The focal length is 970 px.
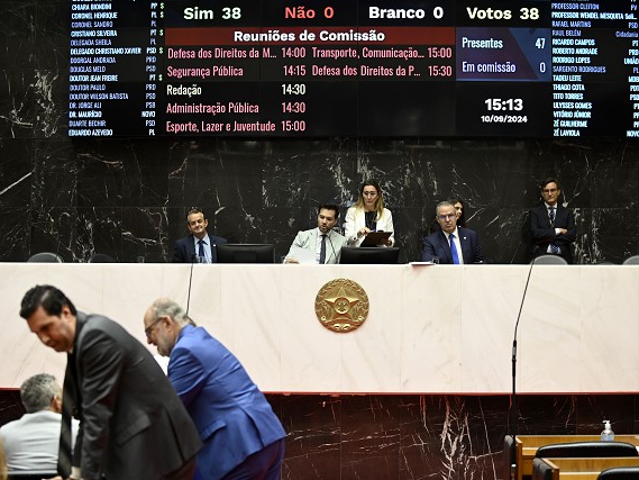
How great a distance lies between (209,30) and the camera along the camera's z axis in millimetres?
10614

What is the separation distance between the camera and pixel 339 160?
434 inches

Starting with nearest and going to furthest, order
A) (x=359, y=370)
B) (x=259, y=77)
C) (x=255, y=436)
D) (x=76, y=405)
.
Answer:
(x=76, y=405), (x=255, y=436), (x=359, y=370), (x=259, y=77)

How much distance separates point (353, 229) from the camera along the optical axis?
32.7ft

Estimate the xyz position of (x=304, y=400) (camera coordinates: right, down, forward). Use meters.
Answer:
(-0.12, 1.28, 7.76)

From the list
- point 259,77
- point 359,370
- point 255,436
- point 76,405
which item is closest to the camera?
point 76,405

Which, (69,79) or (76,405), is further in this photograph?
(69,79)

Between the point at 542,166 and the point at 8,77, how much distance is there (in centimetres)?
626

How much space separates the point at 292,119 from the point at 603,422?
4931 mm

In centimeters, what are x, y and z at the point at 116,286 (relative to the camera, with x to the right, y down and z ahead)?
(-161, 37, 768)

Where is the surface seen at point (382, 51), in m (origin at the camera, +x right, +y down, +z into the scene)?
(0.68, -2.05, 10.55)

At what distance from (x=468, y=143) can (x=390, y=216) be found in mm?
1484

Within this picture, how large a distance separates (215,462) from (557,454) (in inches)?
79.8

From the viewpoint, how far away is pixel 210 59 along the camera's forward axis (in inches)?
417

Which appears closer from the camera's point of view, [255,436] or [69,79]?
[255,436]

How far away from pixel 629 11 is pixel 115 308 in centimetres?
658

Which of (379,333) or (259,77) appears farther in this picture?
(259,77)

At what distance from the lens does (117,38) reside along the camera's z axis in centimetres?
1064

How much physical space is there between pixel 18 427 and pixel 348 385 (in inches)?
128

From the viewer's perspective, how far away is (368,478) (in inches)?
303

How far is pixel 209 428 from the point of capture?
188 inches

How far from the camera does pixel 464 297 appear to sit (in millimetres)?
7597

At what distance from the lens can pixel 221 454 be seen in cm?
477
